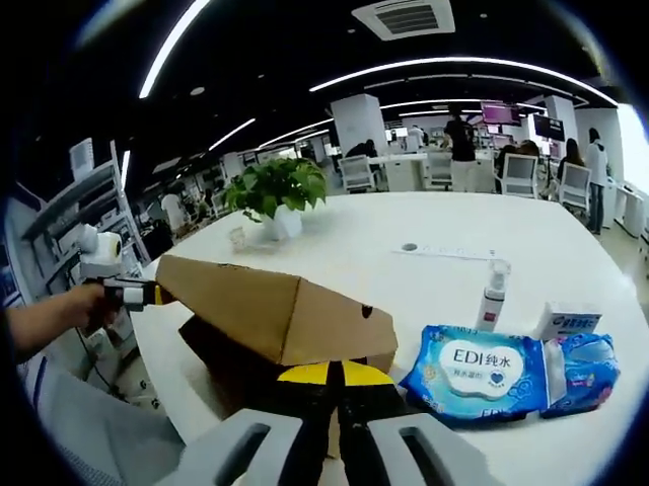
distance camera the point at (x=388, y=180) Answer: 303.5 cm
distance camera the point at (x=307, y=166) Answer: 69.4 cm
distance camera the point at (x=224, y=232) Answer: 115.1 cm
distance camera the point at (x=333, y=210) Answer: 96.5 cm
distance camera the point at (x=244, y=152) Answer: 552.1 cm
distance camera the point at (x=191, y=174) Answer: 498.5 cm
